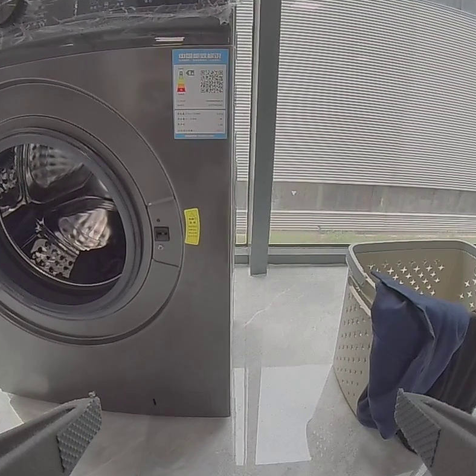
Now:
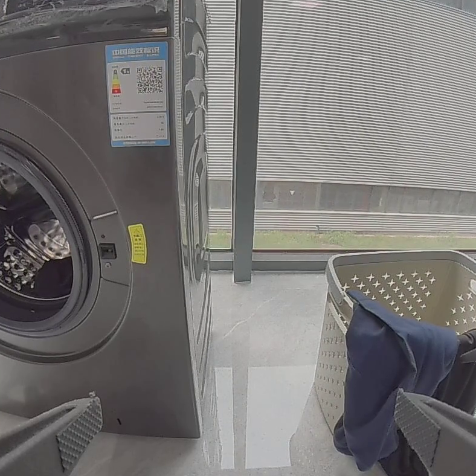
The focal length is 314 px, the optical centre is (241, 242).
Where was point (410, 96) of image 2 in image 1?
[416, 97]
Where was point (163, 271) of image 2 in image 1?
[212, 252]
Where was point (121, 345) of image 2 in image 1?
[165, 324]
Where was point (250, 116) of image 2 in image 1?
[268, 115]
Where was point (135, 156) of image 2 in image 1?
[194, 148]
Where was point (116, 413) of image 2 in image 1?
[152, 394]
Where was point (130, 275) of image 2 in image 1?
[181, 256]
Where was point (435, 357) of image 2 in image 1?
[449, 329]
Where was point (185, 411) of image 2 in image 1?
[218, 390]
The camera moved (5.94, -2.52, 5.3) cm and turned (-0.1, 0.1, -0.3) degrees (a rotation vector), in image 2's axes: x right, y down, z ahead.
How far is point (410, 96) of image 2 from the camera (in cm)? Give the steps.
Match in image 1: (416, 97)
Lens distortion: too large to triangulate
Depth by eye ≈ 103.5 cm
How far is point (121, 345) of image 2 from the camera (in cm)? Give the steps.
Match in image 1: (165, 324)
Lens distortion: too large to triangulate
Depth by eye ≈ 46.3 cm
